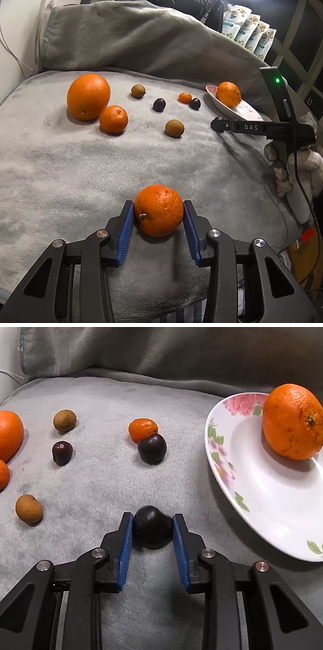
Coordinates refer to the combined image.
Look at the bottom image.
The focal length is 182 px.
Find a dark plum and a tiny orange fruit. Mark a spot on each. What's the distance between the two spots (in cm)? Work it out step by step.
Dark plum: pixel (152, 530), depth ≈ 10.7 cm
Tiny orange fruit: pixel (143, 429), depth ≈ 16.2 cm
Difference across the image ≈ 7.6 cm
Depth difference = 16.2 - 10.7 = 5.5 cm
Total distance = sqrt(difference across the image^2 + depth difference^2) = sqrt(7.6^2 + 5.5^2) = 9.4 cm
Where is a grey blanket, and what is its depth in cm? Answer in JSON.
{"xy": [96, 493], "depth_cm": 14.7}
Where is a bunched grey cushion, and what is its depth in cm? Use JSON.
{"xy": [179, 331], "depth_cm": 17.2}
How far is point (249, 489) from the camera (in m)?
0.122
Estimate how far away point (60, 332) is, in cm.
22.8
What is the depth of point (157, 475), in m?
0.151
